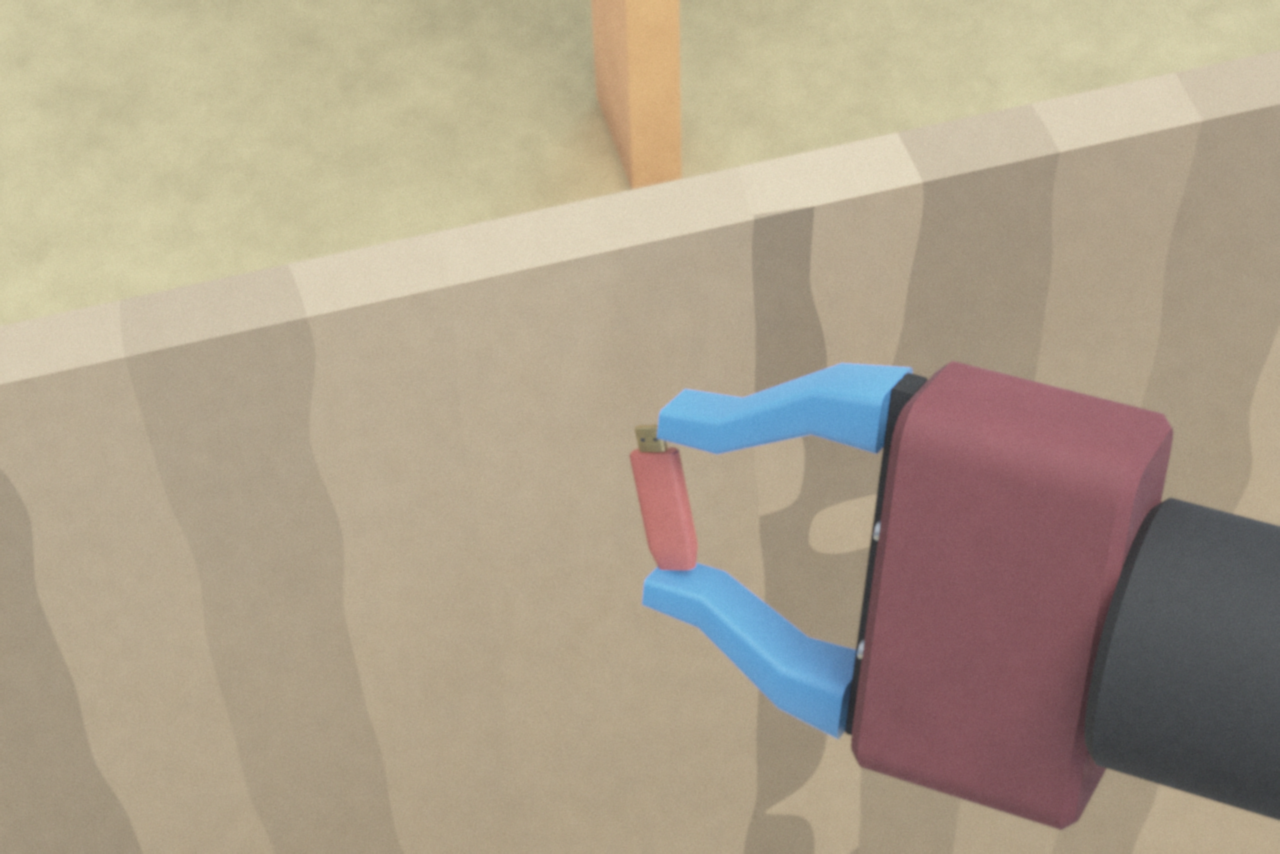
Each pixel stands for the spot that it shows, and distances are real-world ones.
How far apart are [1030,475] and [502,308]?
16.3 cm

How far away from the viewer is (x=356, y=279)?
2.183 feet

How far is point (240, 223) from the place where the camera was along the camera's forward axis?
2066 mm

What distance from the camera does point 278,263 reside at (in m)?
2.037

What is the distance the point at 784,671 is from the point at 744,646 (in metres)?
0.012

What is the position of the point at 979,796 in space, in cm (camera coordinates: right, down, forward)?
(8.5, 9.2, 62.6)

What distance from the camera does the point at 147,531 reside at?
70.8cm

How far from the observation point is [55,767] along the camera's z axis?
0.786m

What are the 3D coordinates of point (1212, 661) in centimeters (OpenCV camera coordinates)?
(13.1, 5.4, 57.4)

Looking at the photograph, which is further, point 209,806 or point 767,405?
point 209,806

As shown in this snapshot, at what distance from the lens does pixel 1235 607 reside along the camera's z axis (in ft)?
1.888

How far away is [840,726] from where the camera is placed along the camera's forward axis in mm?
650

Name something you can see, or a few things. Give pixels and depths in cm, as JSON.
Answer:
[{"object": "plug", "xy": [663, 501], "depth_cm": 65.5}]

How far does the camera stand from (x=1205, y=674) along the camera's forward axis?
22.61 inches

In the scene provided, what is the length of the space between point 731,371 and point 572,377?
4.9cm

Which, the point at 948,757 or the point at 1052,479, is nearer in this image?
the point at 1052,479

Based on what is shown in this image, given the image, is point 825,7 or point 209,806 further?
point 825,7

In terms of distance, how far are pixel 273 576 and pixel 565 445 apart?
0.096 m
